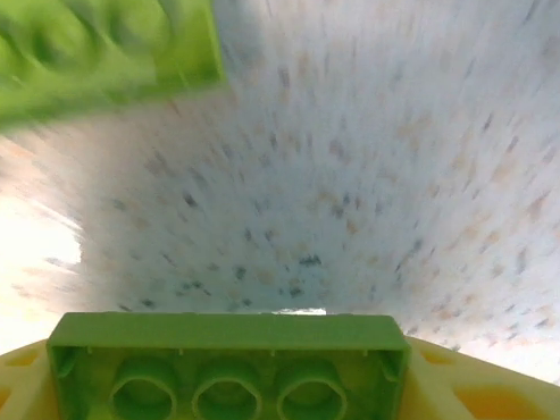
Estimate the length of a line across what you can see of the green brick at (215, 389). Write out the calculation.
Actual span ≈ 6.5 cm
Edge pixels: (57, 389), (401, 389)
Apparent span = 401 - 57 = 344 px
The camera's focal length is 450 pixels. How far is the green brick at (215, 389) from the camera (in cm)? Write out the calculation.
Depth = focal length · actual span / apparent span = 450 · 6.5 / 344 = 8.5 cm
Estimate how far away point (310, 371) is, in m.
0.08
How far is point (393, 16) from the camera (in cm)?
9.8
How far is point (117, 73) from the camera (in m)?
0.09
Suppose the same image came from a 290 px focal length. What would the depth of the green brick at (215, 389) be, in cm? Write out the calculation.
Depth = focal length · actual span / apparent span = 290 · 6.5 / 344 = 5.5 cm
